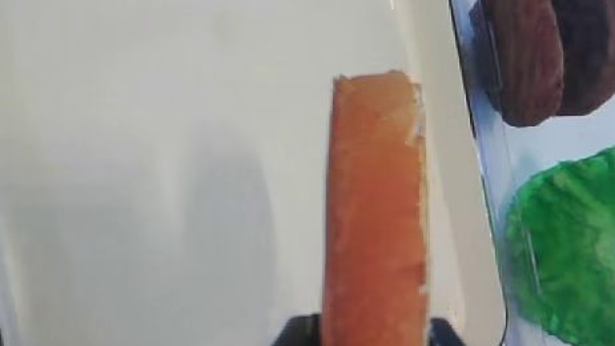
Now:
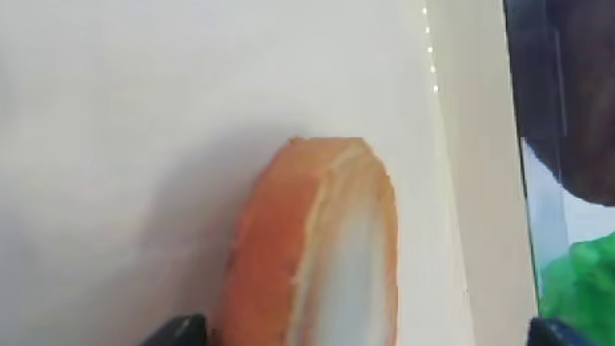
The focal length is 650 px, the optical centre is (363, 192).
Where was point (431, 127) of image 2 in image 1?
[414, 79]
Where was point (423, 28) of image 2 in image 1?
[408, 24]
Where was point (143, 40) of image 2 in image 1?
[246, 5]
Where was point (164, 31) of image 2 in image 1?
[256, 2]
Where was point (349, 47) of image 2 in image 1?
[356, 25]
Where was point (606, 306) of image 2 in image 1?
[552, 214]
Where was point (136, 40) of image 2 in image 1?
[243, 4]
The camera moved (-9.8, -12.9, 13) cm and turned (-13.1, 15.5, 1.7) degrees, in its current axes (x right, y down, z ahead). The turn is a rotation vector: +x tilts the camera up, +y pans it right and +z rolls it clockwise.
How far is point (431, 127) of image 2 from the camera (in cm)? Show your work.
Match in image 1: (414, 79)
Lens distortion: small
With the camera's turn undone = (414, 79) rotated by (13.1, -15.5, -1.7) degrees = (227, -87)
Disparity in y = -87 − 127 = -214 px
Pixels from centre = -87 − 192 = -279 px
Depth = (focal length × move down − pixels from centre × move ahead) ÷ disparity = (650 × (-12.9) − (-279) × 13) ÷ (-214) = (-8385 − (-3627)) ÷ (-214) = -4758 ÷ (-214) = 22.2 cm
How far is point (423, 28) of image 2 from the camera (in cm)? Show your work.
Match in image 1: (408, 24)
Lens distortion: small
With the camera's turn undone = (408, 24) rotated by (13.1, -15.5, -1.7) degrees = (217, -153)
Disparity in x = 217 − 423 = -206 px
Pixels from centre = 217 − 363 = -146 px
Depth = (focal length × move right − pixels from centre × move ahead) ÷ disparity = (650 × (-9.8) − (-146) × 13) ÷ (-206) = (-6370 − (-1898)) ÷ (-206) = -4472 ÷ (-206) = 21.7 cm
